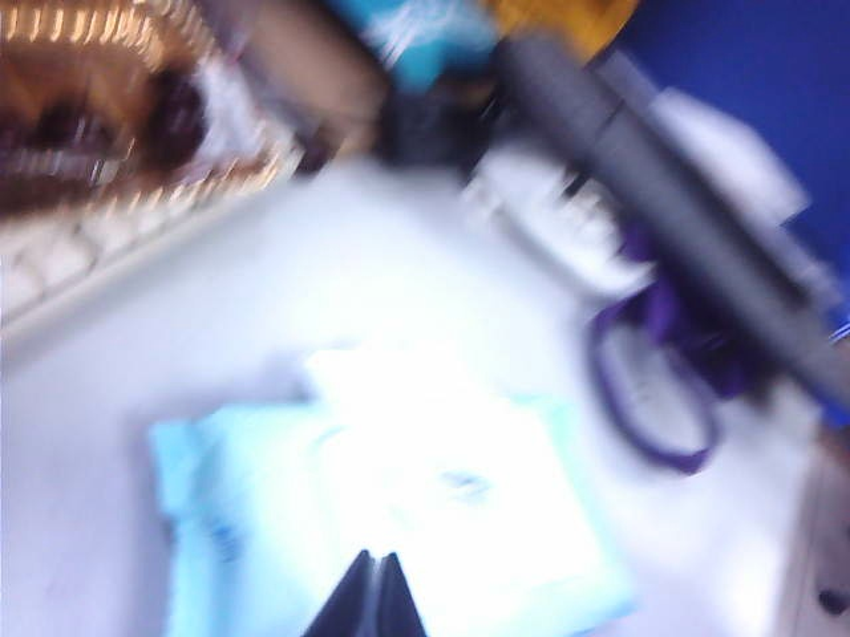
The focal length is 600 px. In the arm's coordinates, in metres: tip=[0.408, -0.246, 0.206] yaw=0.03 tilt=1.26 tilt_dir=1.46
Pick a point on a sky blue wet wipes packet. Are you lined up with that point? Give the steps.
Sky blue wet wipes packet: at (400, 510)
Where the gripper would land if lowered straight down: below the picture
Gap right in the picture ≈ 0.049 m
Gap up in the picture ≈ 0.068 m
Picture right, in the arm's axes = (cos(yaw), sin(yaw)) = (cos(0.03), sin(0.03)) = (1.000, 0.030)
Picture up, in the arm's axes = (-sin(yaw), cos(yaw)) = (-0.030, 1.000)
Move = gap right * picture right + gap up * picture up = 0.049 * (1.000, 0.030) + 0.068 * (-0.030, 1.000) = (0.047, 0.069) m
Goal = tip + move = (0.408, -0.246) + (0.047, 0.069) = (0.455, -0.177) m
Length of the move = sqrt(0.047^2 + 0.069^2) = 0.083 m
Lined up (within 0.02 m)? 0.083 >= 0.02, so no
